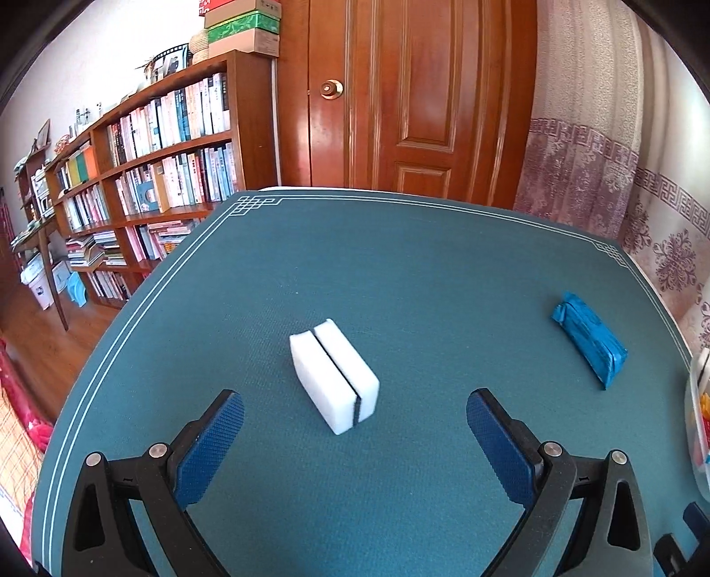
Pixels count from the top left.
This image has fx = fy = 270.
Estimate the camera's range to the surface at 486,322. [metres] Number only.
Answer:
0.219
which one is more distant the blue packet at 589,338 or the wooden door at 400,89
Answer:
wooden door
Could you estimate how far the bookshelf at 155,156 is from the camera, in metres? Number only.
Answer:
0.661
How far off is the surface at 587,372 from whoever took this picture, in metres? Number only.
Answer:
0.176
